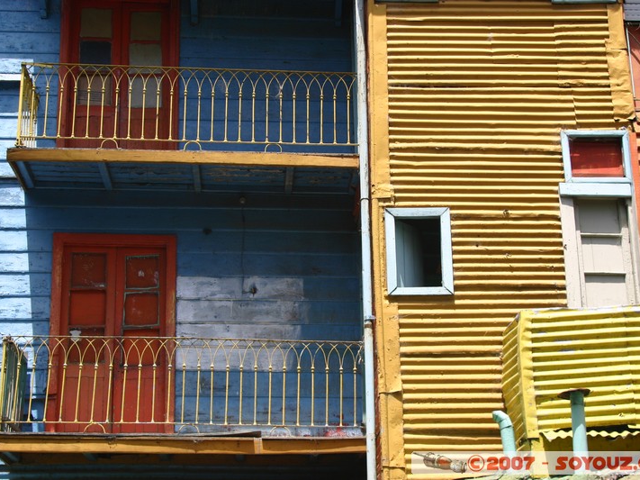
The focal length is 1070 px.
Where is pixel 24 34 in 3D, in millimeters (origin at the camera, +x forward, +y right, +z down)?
(13579, -3747, -2605)

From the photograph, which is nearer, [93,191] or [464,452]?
[464,452]

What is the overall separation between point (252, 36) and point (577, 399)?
274 inches

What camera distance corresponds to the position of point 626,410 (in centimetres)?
982

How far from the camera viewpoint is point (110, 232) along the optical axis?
1295 cm

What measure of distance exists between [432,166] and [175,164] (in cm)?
296

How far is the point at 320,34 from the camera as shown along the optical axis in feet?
45.7

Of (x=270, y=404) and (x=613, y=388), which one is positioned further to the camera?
(x=270, y=404)

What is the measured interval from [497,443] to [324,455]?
2.01 m

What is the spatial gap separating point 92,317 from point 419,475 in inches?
171

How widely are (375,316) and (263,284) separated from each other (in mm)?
1853

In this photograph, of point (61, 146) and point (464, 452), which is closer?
point (464, 452)

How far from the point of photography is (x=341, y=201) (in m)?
13.3

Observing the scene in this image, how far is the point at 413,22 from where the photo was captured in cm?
1272

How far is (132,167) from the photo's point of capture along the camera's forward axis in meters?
12.6

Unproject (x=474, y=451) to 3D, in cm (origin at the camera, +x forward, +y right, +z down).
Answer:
(1111, 161, 220)

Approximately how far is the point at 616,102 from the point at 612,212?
133 cm

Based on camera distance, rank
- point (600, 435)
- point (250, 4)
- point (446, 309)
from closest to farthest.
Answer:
1. point (600, 435)
2. point (446, 309)
3. point (250, 4)

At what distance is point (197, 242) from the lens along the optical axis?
42.7 feet

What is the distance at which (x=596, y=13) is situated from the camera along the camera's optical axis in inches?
505

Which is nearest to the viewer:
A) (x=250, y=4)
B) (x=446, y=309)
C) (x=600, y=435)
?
(x=600, y=435)

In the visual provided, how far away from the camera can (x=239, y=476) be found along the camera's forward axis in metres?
12.1

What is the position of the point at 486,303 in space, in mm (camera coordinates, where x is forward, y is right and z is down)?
(11629, 1815, 697)
